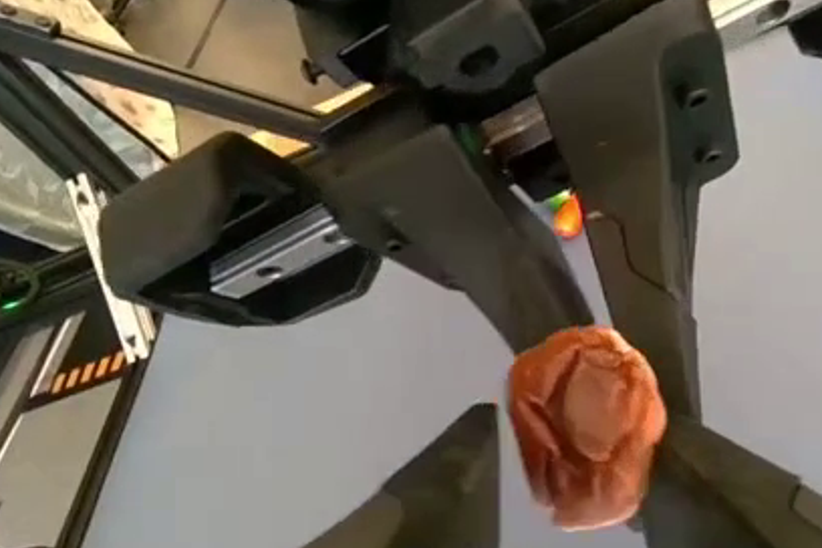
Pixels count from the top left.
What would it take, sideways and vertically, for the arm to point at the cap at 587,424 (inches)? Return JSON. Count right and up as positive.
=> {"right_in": 0.1, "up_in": 0.4}
